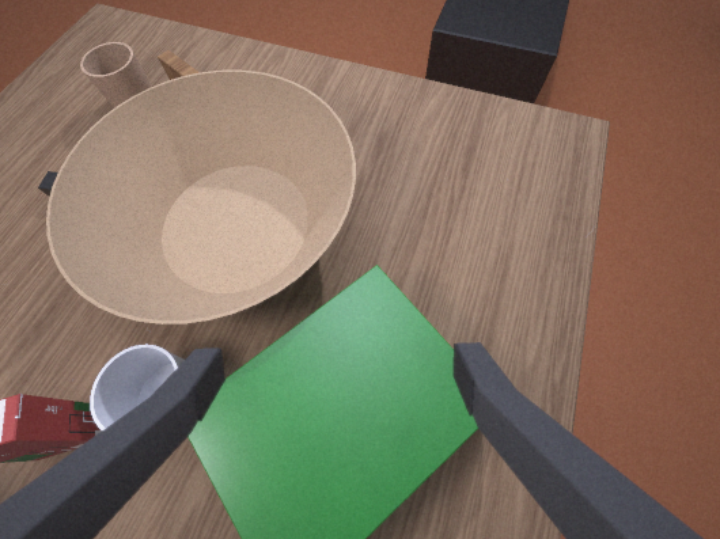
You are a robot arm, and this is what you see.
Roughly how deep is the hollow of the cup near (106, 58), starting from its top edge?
0.051 metres.

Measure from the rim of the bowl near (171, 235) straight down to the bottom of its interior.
0.078 metres.

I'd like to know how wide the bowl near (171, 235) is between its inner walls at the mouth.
0.231 metres.

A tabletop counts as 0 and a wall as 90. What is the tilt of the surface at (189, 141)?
58°.

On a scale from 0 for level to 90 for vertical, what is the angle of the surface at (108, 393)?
88°.

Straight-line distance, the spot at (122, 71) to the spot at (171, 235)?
0.184 metres.

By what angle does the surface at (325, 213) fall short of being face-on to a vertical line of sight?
58°.

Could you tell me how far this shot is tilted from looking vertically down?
23°.

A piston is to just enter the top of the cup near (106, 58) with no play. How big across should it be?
0.048 metres.

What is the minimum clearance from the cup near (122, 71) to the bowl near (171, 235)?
0.083 metres.

